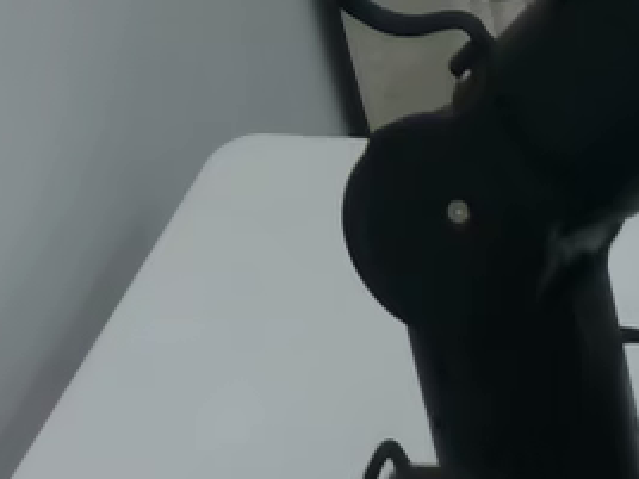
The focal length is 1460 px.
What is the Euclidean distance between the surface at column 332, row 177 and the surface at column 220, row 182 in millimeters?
86 millimeters
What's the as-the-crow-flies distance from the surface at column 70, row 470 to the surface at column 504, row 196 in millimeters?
555 millimeters
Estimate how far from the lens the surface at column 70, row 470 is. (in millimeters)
879 millimeters
